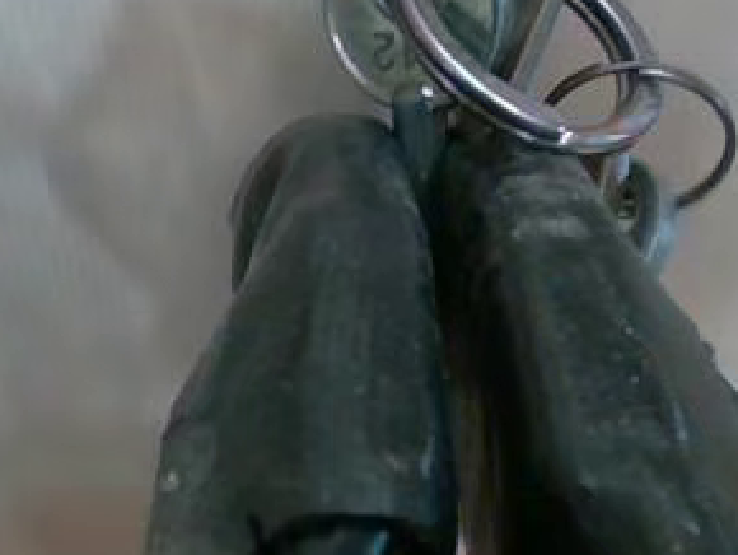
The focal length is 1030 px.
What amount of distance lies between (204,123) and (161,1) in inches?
0.54

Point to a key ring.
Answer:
(515,47)

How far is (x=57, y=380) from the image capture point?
0.128 metres

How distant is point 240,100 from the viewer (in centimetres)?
10.4

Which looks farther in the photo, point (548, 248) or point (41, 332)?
point (41, 332)

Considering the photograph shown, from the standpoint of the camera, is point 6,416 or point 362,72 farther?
point 6,416

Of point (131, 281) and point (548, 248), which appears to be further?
point (131, 281)

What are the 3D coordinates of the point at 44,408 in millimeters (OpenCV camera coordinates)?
(-41, 16, 130)

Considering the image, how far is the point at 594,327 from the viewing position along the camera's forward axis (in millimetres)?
63

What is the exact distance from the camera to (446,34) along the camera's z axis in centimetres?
9.8

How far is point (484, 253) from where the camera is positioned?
0.245 ft

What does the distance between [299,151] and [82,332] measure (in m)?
0.042

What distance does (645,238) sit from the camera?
0.368 ft

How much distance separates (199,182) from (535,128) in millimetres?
38

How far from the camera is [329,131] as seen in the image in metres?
0.098

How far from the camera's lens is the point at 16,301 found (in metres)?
0.118

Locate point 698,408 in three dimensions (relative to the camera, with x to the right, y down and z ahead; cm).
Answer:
(1.9, 0.8, 6.1)
